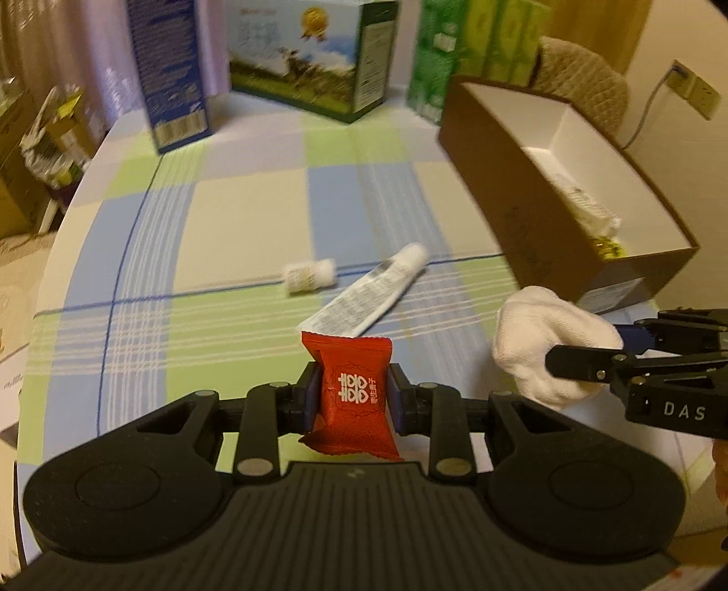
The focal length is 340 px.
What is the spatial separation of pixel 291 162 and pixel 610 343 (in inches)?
16.22

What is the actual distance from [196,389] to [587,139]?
0.644 m

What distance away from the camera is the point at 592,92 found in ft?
1.986

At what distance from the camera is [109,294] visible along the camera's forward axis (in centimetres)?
29.3

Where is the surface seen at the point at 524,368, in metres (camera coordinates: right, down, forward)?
(0.096, 0.045, 0.173)

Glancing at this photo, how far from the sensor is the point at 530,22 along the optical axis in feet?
1.327

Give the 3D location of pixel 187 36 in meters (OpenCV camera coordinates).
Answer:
(-0.219, -0.328, 0.309)

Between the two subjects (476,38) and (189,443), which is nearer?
(189,443)

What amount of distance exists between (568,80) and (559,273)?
0.649 metres

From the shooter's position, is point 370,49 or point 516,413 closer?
point 516,413

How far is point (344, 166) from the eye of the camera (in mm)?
432

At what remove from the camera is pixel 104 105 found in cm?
104.1

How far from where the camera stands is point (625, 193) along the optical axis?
14.85 inches

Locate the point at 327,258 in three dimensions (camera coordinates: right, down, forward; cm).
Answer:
(-2.7, -2.8, 31.8)

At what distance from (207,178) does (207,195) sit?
0.036 m

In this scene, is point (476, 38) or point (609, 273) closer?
point (609, 273)

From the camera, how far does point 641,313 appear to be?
1.115ft

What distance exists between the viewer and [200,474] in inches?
2.13

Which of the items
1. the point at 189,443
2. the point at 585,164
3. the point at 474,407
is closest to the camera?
the point at 189,443

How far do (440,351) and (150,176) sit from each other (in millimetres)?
437

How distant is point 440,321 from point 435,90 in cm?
39.3

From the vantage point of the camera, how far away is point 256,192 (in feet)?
1.282

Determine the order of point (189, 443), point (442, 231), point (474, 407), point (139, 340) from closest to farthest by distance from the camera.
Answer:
point (189, 443)
point (474, 407)
point (139, 340)
point (442, 231)
